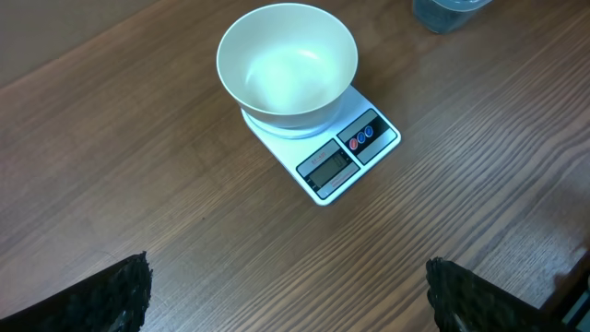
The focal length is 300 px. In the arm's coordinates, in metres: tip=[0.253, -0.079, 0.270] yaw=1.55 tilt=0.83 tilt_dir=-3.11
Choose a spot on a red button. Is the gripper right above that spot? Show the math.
Red button: pixel (353, 143)
Going straight down, the gripper lands at: (305, 280)
Offset right in the picture ≈ 0.063 m
Offset up in the picture ≈ 0.172 m
Picture right, in the arm's axes = (cos(yaw), sin(yaw)) = (cos(1.55), sin(1.55)) = (0.021, 1.000)
Picture up, in the arm's axes = (-sin(yaw), cos(yaw)) = (-1.000, 0.021)
Move = offset right × picture right + offset up × picture up = 0.063 × (0.021, 1.000) + 0.172 × (-1.000, 0.021) = (-0.171, 0.067) m
New position = tip + move = (0.253, -0.079) + (-0.171, 0.067) = (0.082, -0.012) m
Distance to move = √((-0.171)² + 0.067²) = 0.184 m
Lined up (within 0.02 m)? 0.184 ≥ 0.02, so no
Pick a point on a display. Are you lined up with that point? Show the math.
Display: pixel (335, 164)
Going straight down, the gripper lands at: (305, 280)
Offset right in the picture ≈ 0.038 m
Offset up in the picture ≈ 0.143 m
Picture right, in the arm's axes = (cos(yaw), sin(yaw)) = (cos(1.55), sin(1.55)) = (0.021, 1.000)
Picture up, in the arm's axes = (-sin(yaw), cos(yaw)) = (-1.000, 0.021)
Move = offset right × picture right + offset up × picture up = 0.038 × (0.021, 1.000) + 0.143 × (-1.000, 0.021) = (-0.142, 0.041) m
New position = tip + move = (0.253, -0.079) + (-0.142, 0.041) = (0.111, -0.038) m
Distance to move = √((-0.142)² + 0.041²) = 0.148 m
Lined up (within 0.02 m)? 0.148 ≥ 0.02, so no
